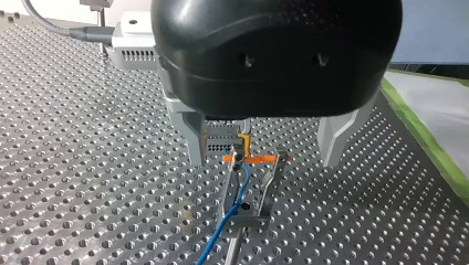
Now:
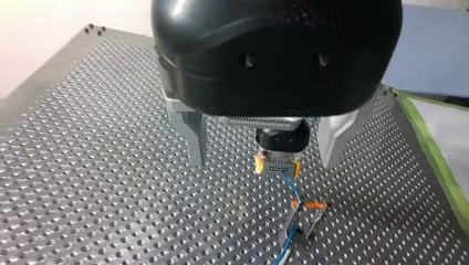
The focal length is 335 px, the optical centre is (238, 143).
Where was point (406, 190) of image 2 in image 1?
[387, 160]
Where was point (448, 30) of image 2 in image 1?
[406, 0]
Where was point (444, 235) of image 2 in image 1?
[439, 206]
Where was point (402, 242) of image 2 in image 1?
[391, 219]
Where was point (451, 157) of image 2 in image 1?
[431, 123]
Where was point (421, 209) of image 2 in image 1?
[408, 179]
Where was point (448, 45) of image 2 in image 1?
[408, 14]
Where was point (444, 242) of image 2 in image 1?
[440, 214]
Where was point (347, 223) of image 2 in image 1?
[321, 203]
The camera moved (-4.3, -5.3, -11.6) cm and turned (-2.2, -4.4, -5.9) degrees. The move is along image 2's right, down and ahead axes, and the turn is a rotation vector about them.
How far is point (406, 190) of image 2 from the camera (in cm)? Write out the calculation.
Same point in image 1: (387, 160)
Lens distortion: small
Without the rotation = (387, 160) rotated by (2.2, 4.4, 5.9) degrees = (417, 165)
Parallax in y = 165 - 190 = -25 px
Pixels from centre = 165 - 143 = 22 px
Depth = (focal length * move down - pixels from centre * move ahead) / parallax = (335 * (-5.3) - 22 * (-11.6)) / (-25) = (-1775.5 - (-255.2)) / (-25) = -1520.3 / (-25) = 60.8 cm
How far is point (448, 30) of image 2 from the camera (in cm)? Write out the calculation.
Same point in image 1: (406, 0)
Lens distortion: small
Without the rotation = (406, 0) rotated by (2.2, 4.4, 5.9) degrees = (458, -2)
Parallax in y = -2 - 30 = -32 px
Pixels from centre = -2 - 143 = -145 px
Depth = (focal length * move down - pixels from centre * move ahead) / parallax = (335 * (-5.3) - (-145) * (-11.6)) / (-32) = (-1775.5 - 1682) / (-32) = -3457.5 / (-32) = 108.0 cm
